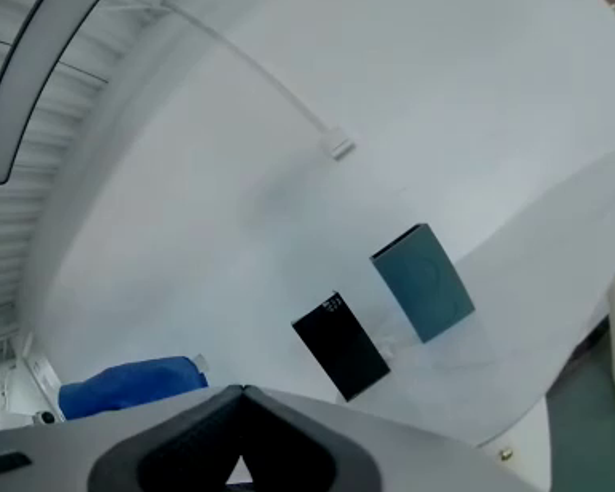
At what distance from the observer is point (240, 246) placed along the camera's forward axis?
36.35 inches

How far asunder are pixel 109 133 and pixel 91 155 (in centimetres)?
19.5

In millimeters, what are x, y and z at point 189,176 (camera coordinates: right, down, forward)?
(-488, -310, 928)

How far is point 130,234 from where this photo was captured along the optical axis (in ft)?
3.281

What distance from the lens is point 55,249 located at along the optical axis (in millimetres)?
1129

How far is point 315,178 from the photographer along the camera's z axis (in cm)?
86.4

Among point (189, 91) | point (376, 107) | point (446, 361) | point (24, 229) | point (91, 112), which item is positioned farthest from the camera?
point (24, 229)

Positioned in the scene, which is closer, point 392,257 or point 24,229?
point 392,257

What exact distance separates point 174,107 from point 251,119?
1.300ft

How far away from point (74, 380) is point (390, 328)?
2.463 meters

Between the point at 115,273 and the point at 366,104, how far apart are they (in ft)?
4.700

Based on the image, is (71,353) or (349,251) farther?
(71,353)

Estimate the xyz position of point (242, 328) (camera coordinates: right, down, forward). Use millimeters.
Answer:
(-268, 350, 952)

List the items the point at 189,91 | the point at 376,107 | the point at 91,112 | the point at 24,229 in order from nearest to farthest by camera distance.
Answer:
1. the point at 376,107
2. the point at 189,91
3. the point at 91,112
4. the point at 24,229

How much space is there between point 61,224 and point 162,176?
39.99 inches

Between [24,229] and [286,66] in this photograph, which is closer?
[286,66]

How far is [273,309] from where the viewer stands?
0.924m

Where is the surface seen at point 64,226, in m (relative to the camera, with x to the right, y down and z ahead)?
(-1.588, -0.185, 1.088)

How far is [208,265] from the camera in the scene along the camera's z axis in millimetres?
950

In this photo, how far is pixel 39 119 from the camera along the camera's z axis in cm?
73.5

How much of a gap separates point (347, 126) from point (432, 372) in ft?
2.542

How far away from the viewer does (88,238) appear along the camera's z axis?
1057 millimetres

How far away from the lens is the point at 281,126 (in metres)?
0.864
